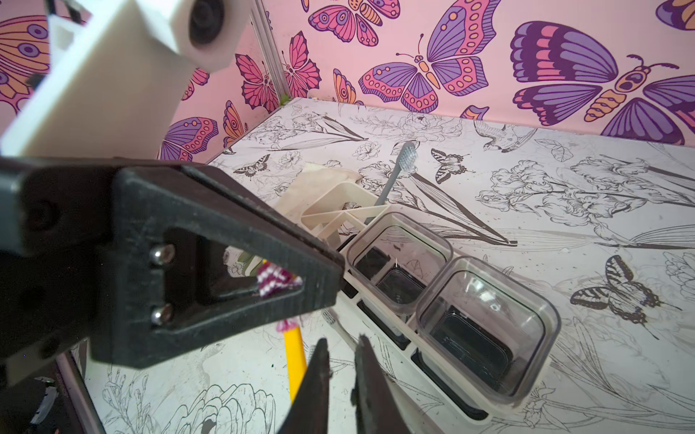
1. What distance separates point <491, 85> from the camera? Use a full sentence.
The distance between the lens and point <491, 85> is 50.0 centimeters.
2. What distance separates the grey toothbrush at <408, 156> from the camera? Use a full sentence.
The distance between the lens and the grey toothbrush at <408, 156> is 20.3 centimeters.
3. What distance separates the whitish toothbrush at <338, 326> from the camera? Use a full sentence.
The distance between the lens and the whitish toothbrush at <338, 326> is 29.4 centimeters.
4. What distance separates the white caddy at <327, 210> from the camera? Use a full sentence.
The distance between the lens and the white caddy at <327, 210> is 28.8 centimeters.
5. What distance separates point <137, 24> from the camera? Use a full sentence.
The distance between the lens and point <137, 24> is 7.7 centimeters.
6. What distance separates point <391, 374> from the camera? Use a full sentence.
The distance between the lens and point <391, 374> is 25.5 centimeters.
